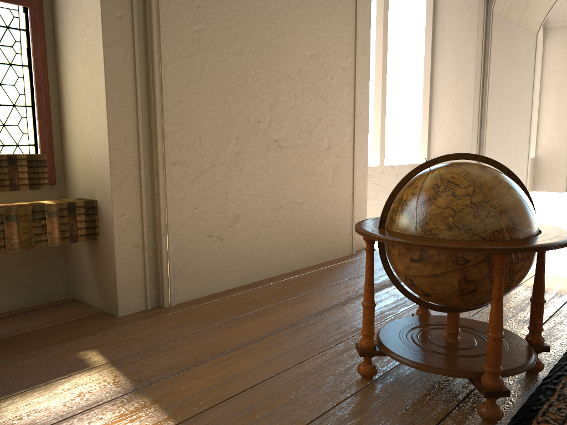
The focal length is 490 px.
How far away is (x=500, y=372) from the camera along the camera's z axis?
108 inches

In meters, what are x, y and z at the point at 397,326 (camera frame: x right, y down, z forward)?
(0.79, 0.73, 3.43)

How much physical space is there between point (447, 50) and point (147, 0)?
296 inches

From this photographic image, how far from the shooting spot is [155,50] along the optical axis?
4279 millimetres

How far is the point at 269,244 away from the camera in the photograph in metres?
5.60

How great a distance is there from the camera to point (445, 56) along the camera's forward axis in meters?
10.1

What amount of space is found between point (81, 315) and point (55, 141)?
1672mm

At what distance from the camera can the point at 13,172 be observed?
3.84m

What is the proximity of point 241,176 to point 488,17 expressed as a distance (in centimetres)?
742

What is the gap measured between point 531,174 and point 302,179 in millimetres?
13064

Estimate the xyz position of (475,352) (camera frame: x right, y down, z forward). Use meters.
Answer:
(1.18, 0.80, 3.01)

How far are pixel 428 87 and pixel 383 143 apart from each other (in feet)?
7.01

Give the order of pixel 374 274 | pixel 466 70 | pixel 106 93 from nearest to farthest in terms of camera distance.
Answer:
pixel 106 93
pixel 374 274
pixel 466 70

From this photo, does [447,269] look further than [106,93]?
No

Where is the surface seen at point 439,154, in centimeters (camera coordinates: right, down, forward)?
(330, -144, 1039)

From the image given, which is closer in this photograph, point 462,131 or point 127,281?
point 127,281

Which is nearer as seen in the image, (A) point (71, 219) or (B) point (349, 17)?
(A) point (71, 219)

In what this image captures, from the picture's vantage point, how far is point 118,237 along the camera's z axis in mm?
4282

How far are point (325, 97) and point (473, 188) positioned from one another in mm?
3682

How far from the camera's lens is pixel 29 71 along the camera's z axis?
4444 mm

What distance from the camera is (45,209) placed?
406 centimetres

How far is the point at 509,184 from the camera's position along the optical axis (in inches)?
110

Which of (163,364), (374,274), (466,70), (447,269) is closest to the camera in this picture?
(447,269)
